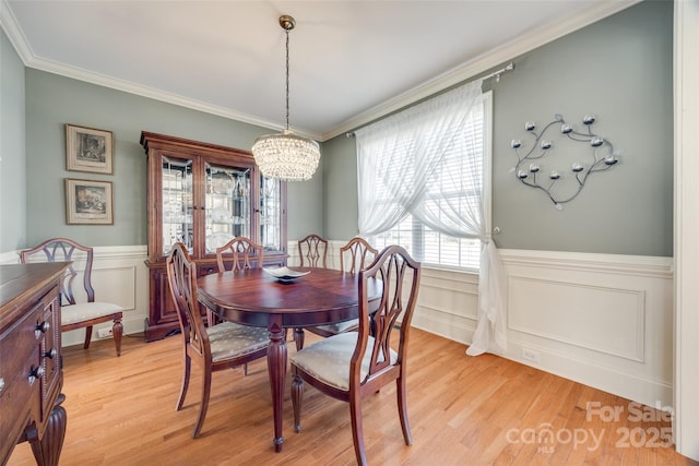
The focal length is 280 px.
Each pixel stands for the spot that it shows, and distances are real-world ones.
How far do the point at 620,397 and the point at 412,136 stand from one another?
266cm

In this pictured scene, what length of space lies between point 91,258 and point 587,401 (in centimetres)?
406

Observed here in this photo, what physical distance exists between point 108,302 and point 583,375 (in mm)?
4077

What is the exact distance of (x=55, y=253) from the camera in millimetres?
2457

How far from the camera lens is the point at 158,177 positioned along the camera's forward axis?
2713 mm

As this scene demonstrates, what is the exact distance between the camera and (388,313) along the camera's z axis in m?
1.34

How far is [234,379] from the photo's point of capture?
6.78 feet

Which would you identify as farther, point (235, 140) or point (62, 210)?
point (235, 140)

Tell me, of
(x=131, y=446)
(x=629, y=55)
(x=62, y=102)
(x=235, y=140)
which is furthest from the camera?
(x=235, y=140)

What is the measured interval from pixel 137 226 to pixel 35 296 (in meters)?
2.52

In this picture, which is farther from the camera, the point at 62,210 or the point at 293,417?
the point at 62,210

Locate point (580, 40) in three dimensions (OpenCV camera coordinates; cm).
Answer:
(165, -137, 201)

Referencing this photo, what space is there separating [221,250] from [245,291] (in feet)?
3.48

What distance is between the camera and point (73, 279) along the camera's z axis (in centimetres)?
260

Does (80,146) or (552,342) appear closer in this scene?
(552,342)

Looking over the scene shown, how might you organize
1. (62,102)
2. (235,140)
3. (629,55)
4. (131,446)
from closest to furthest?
(131,446), (629,55), (62,102), (235,140)

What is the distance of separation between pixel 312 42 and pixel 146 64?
1566mm

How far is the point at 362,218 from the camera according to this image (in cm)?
369

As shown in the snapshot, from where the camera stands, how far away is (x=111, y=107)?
9.16ft

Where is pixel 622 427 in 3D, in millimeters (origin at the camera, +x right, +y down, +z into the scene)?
(1532, 1093, 1583)

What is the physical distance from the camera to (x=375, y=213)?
11.5 ft

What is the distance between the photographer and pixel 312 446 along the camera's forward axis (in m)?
1.44

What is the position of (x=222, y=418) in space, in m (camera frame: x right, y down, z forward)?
(-0.74, 1.08, 1.64)
